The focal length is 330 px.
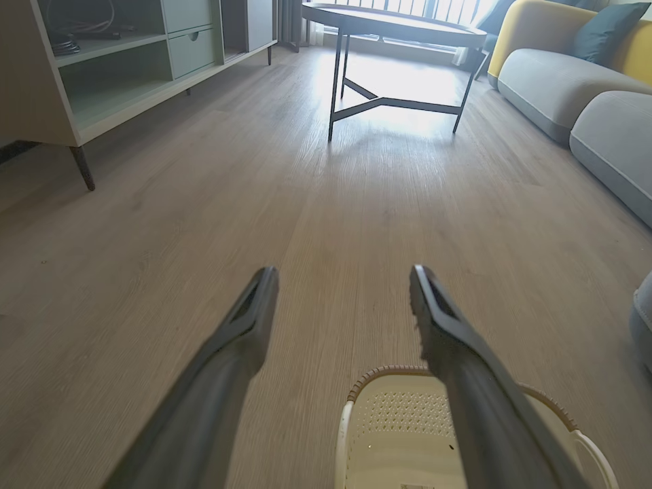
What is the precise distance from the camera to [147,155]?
3.896ft

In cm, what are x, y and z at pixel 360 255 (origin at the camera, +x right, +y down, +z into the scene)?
(8.7, 2.8, 84.9)

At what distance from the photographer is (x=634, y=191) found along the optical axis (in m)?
1.057

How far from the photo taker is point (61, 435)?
0.504 metres

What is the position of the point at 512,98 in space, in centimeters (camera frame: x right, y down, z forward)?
(121.3, -95.9, 203.0)

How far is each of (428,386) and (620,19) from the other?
254.8 centimetres

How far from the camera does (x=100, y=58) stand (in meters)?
1.252

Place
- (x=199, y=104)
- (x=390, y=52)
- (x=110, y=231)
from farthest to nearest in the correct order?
(x=390, y=52), (x=199, y=104), (x=110, y=231)

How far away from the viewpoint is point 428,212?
102.0 centimetres

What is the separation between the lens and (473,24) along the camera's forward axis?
2910mm

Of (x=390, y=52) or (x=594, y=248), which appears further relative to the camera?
(x=390, y=52)

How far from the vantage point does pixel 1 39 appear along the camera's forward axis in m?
0.753

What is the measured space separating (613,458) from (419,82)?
2.397 meters

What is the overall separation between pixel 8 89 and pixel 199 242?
593 millimetres

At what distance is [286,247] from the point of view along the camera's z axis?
85.8 centimetres

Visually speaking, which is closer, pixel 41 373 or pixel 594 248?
pixel 41 373

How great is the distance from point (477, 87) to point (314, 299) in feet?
7.940

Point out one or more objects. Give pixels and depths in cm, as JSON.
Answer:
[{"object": "teal cushion", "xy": [604, 31], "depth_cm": 180.0}, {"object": "round table", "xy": [390, 19], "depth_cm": 118.2}]
